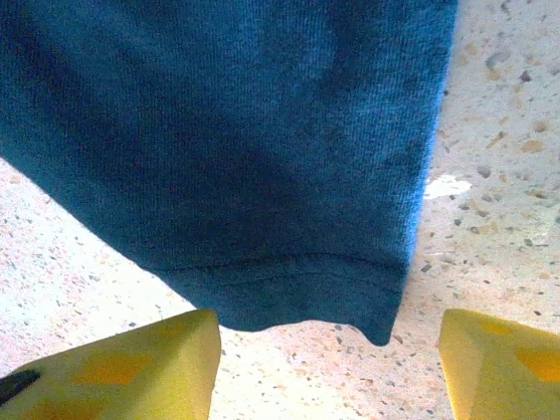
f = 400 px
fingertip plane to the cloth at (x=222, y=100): 2.4 centimetres
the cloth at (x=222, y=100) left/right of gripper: left
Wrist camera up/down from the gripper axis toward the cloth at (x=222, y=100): up
